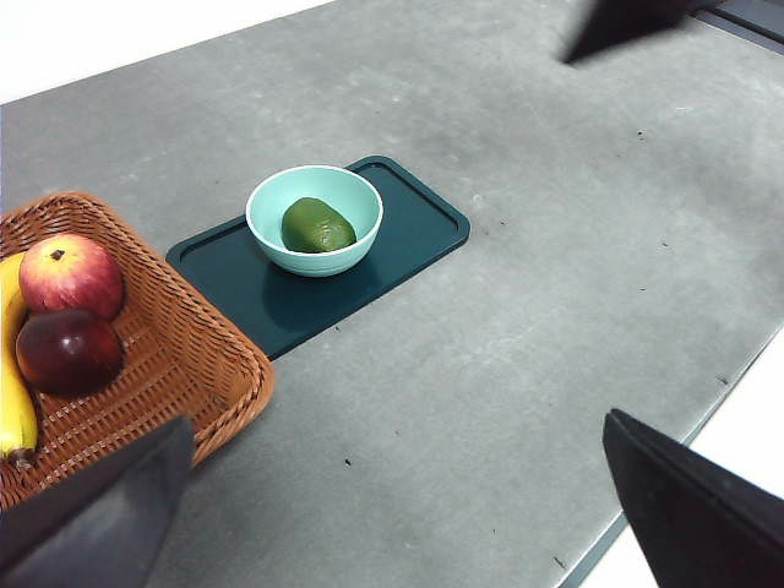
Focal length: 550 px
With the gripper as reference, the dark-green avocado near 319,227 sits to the left.
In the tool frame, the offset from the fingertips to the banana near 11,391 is 26.9 centimeters left, 12.5 centimeters down and 23.0 centimeters forward.
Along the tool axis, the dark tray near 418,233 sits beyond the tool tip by 43.7 centimeters.
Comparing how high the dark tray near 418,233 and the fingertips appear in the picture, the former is higher.
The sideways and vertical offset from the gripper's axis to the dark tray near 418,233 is 1.6 centimeters right and 6.6 centimeters down.
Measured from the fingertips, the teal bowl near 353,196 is 41.7 centimeters away.
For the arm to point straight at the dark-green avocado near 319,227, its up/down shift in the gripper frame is 4.4 centimeters down.
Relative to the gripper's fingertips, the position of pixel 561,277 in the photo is higher.
